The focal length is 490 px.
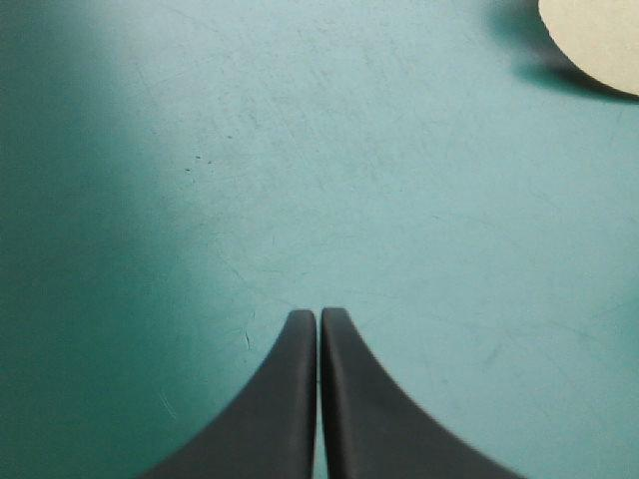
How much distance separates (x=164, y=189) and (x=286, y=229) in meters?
0.094

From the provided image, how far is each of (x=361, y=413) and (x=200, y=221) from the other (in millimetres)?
280

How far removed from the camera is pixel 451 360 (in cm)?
28.9

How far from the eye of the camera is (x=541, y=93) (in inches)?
16.12

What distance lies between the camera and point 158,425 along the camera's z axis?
10.56 inches

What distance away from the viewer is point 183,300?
1.007 ft

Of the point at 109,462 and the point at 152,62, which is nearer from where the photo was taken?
the point at 109,462

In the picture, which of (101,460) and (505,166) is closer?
(101,460)

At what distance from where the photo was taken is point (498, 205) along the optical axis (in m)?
0.349

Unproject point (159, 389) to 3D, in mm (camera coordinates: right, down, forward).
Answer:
(-87, 98, 278)

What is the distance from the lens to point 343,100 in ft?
1.314

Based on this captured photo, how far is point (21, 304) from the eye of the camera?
305 millimetres

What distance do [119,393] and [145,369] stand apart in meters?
0.018

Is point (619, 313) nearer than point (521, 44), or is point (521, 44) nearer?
point (619, 313)

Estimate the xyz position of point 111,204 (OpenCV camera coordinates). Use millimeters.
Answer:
(-142, -7, 346)

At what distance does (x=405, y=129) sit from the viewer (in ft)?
1.266

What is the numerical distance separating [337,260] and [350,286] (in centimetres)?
2.0

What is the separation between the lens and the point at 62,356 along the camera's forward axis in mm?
288

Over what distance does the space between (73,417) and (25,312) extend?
0.075 metres

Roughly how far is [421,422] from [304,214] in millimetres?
273

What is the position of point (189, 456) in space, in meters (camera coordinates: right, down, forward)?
(-0.016, 0.031, 0.063)
